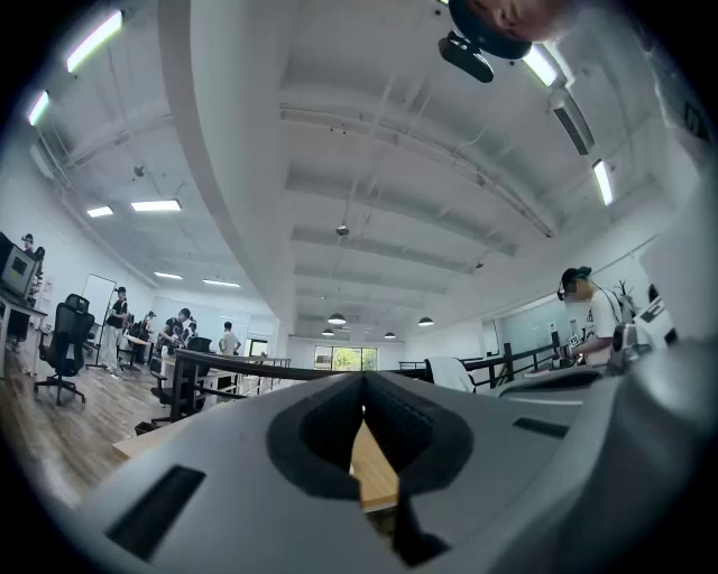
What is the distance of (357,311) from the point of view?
6.434m

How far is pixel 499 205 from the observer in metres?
2.476

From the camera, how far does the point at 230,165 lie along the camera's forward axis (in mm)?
966

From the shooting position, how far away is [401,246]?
399.9 cm

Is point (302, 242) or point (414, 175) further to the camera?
point (302, 242)

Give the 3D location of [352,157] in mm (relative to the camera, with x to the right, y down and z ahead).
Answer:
(-89, -1864, 2061)

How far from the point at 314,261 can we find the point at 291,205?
1857mm

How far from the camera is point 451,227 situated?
10.048 ft

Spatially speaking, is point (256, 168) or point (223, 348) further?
point (223, 348)

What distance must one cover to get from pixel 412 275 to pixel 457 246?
163.5 centimetres

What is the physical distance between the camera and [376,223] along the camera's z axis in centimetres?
335.8

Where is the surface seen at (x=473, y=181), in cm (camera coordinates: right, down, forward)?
(166.9, -156.0, 194.2)

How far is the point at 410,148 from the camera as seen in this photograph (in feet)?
5.559

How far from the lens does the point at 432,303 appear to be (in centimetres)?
613.5

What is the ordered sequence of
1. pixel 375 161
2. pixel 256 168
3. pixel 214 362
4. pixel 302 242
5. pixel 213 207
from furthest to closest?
pixel 302 242
pixel 375 161
pixel 256 168
pixel 213 207
pixel 214 362

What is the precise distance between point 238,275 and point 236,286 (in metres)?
0.354

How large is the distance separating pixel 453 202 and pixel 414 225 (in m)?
0.935

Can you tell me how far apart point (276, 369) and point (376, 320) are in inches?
217.83

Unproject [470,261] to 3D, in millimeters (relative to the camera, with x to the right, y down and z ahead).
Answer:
(3232, -763, 4370)

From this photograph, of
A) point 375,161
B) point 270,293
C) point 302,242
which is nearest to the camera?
point 375,161

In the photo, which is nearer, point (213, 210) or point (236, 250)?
point (213, 210)

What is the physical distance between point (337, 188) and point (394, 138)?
1.196m

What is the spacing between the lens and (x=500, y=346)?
4.666 meters
